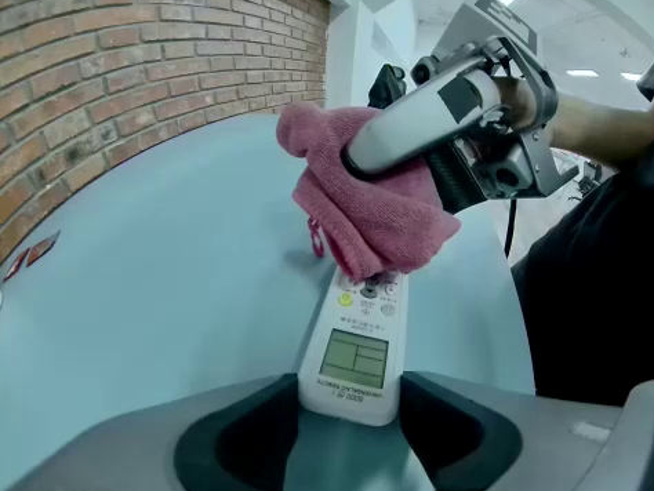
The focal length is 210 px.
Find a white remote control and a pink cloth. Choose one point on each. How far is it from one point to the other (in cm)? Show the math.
White remote control: at (352, 366), depth ≈ 9.5 cm
Pink cloth: at (389, 224), depth ≈ 9.8 cm
Offset in the image plane ≈ 7.1 cm
Depth offset = 9.8 − 9.5 = 0.3 cm
Distance = √(offset in the image plane² + depth offset²) = √(7.1² + 0.3²) = 7.1 cm
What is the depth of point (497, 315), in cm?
14.4
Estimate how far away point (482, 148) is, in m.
0.128
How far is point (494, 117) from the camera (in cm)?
9.7
